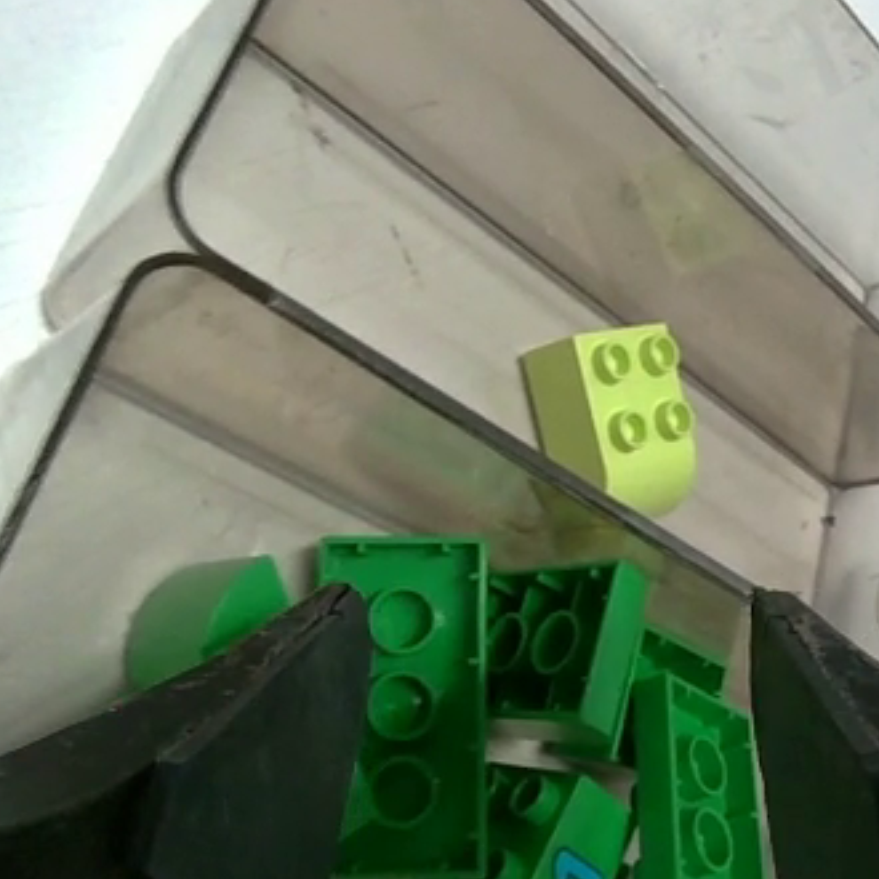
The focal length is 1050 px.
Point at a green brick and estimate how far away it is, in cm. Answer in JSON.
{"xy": [414, 811], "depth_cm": 18.2}
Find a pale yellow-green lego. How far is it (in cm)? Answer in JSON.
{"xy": [616, 419], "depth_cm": 23.9}
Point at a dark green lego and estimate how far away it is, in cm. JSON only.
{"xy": [555, 824], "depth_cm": 20.1}
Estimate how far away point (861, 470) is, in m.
0.327
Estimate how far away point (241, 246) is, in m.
0.206
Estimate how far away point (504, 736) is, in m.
0.208
